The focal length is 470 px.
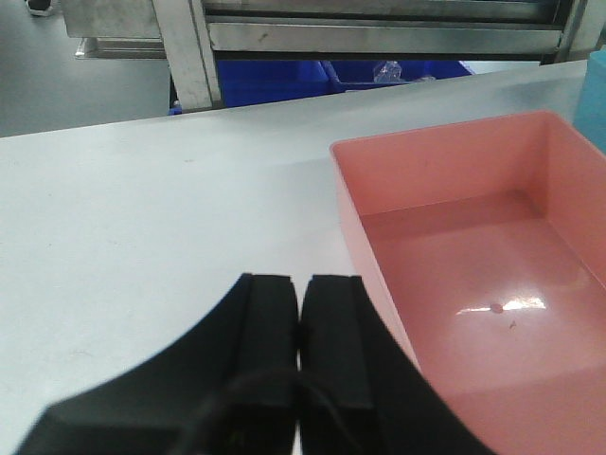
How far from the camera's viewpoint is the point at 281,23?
59.1 centimetres

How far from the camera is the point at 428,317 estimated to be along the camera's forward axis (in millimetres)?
401

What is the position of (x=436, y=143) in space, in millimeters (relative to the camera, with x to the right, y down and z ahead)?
(139, -60, 448)

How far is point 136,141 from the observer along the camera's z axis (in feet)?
1.935

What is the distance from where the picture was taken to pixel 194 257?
45.9cm

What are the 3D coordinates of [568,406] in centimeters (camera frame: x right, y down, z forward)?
(20.2, 14.6, 34.3)

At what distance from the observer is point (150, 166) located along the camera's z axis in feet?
1.827

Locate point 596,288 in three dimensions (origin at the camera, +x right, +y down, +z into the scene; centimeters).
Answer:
(27.0, 7.3, 41.7)

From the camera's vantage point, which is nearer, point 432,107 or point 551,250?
point 551,250

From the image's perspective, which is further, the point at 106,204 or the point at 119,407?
the point at 106,204

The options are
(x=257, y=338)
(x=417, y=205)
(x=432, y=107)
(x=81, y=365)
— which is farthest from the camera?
(x=432, y=107)

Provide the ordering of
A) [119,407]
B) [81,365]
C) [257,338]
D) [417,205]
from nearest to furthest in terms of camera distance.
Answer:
[119,407] < [257,338] < [81,365] < [417,205]

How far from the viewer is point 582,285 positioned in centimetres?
42.0

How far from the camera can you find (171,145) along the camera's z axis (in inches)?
22.98

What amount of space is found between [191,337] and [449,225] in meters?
0.430

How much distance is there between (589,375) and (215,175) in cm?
40.1

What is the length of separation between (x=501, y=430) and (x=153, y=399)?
34.3cm

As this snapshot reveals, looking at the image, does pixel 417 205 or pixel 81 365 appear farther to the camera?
pixel 417 205

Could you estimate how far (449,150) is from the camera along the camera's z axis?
45.6 centimetres

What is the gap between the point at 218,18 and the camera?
0.571 m

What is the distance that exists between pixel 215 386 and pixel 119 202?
48.0 cm

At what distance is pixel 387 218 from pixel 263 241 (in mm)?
130

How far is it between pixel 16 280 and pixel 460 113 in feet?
1.804
